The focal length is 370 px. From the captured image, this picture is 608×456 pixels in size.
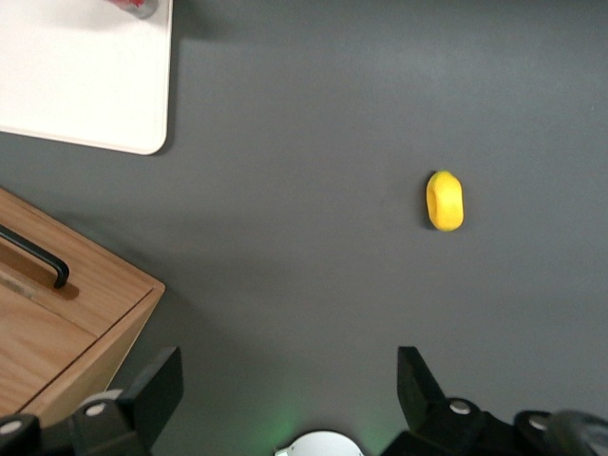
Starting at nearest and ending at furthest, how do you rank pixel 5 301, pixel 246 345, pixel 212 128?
pixel 5 301 < pixel 212 128 < pixel 246 345

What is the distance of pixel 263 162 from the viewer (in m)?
0.531

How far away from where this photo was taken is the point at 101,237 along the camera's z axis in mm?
571

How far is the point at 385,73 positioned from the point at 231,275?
373mm

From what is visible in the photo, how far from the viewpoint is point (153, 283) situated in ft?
1.889

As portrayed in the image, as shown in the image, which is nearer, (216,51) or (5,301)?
(5,301)

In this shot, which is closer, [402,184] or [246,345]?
[402,184]

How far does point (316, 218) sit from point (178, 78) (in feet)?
0.907

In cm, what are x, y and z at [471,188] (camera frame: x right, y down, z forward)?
(23.8, -5.8, 53.2)

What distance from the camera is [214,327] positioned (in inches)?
24.02

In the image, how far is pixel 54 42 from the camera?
1.613ft

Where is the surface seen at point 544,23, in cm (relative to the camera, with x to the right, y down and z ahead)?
(30.6, -26.6, 47.0)

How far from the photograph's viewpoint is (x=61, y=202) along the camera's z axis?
0.557 m

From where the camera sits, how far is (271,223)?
55.6 cm

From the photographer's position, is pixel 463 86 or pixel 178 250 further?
pixel 178 250

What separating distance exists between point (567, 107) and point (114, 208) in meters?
0.669

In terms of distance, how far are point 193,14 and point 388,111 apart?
289 millimetres

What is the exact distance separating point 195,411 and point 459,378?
47.3 cm

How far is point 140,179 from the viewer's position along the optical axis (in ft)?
1.781

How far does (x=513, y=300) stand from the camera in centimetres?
58.2

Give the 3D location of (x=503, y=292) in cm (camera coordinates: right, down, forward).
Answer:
(31.1, 10.1, 57.8)

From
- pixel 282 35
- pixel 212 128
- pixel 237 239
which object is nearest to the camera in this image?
pixel 282 35

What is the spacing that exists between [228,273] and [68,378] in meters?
0.257
